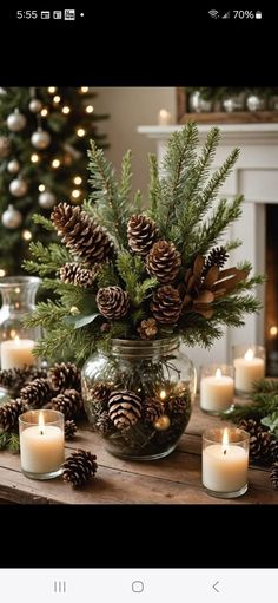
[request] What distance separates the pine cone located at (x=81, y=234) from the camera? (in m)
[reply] 1.788 m from the camera.
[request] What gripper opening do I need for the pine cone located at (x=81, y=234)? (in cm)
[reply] About 5.5 cm.
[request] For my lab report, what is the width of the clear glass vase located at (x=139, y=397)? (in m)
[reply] Close to 0.177 m.
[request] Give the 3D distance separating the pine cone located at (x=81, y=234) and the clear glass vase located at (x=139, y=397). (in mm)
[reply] My estimate is 257 mm.
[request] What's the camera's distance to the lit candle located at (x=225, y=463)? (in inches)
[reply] The depth is 68.1 in.
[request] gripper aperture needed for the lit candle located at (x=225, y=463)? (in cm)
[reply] Probably around 6.5 cm.
